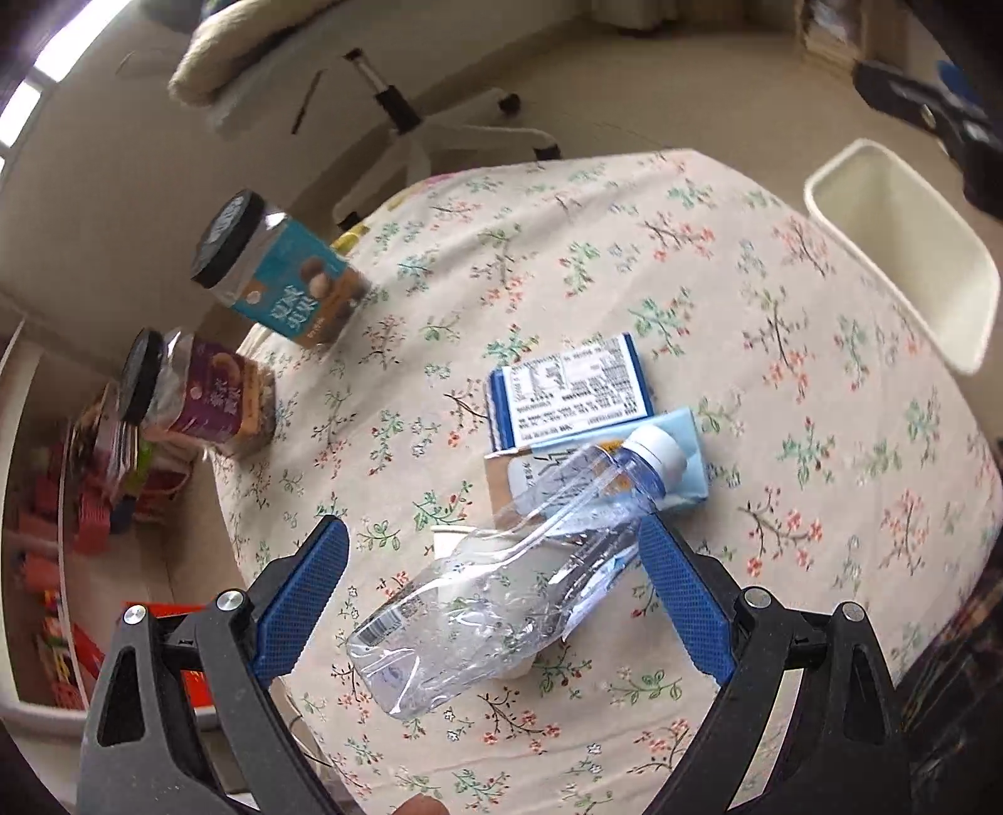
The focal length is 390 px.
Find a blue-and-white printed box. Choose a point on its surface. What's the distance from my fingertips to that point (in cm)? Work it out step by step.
Where the fingertips would meet: at (493, 516), depth ≈ 13.1 cm
Blue-and-white printed box: at (571, 392), depth ≈ 22.6 cm
Forward = object depth − fingertip depth = 22.6 − 13.1 = 9.5 cm
Right of the fingertips ≈ 4.6 cm
Down from the fingertips ≈ -4.8 cm
Total distance = √(forward² + right² + down²) = √(9.5² + 4.6² + (-4.8)²) = 11.6 cm
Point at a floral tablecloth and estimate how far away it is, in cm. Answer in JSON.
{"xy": [784, 352], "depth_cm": 19.3}
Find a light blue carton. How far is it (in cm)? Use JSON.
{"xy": [694, 484], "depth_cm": 17.2}
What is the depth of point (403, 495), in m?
0.272
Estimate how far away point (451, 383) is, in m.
0.286
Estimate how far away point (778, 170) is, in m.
0.475
